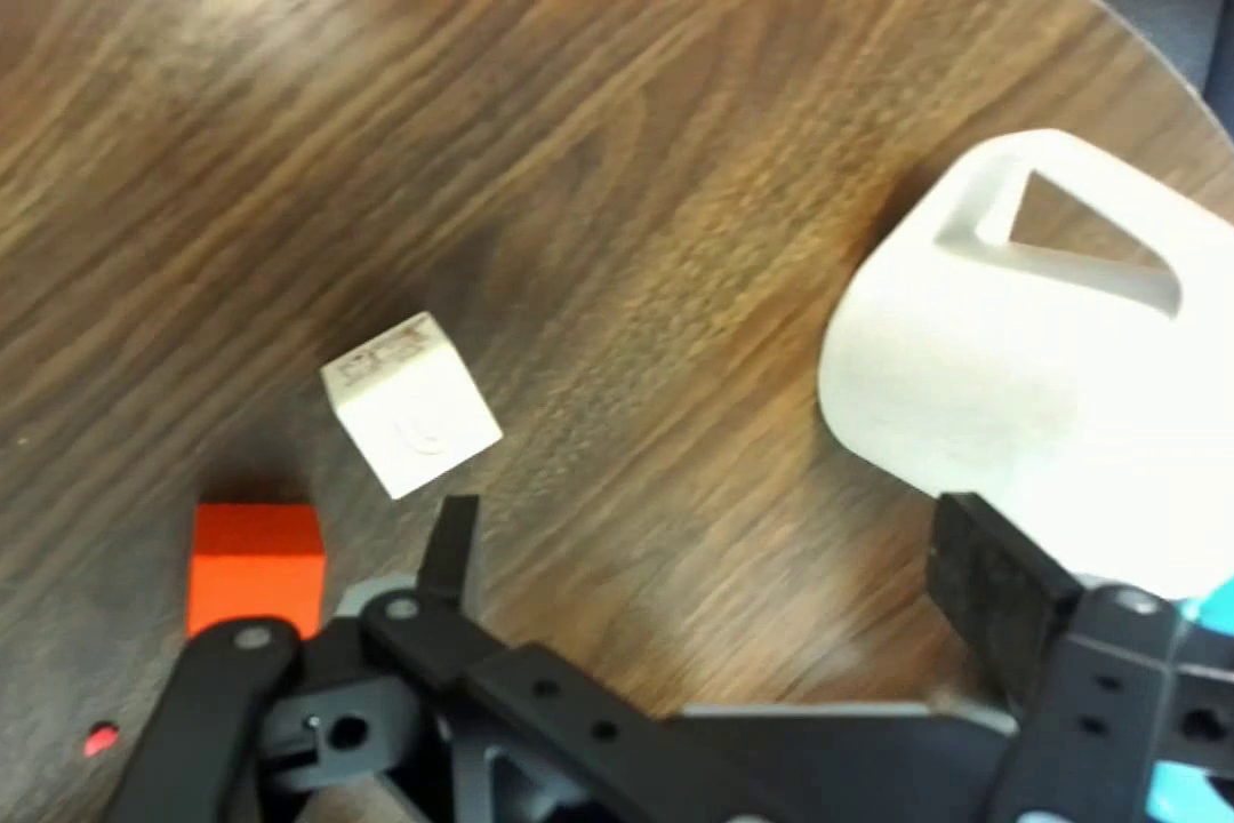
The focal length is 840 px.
The vertical direction in the picture that takes the small pale block at (417, 413) to the red block at (256, 565) is down.
For it to be horizontally centred in the picture, the red block at (256, 565) would have to travel to the right.
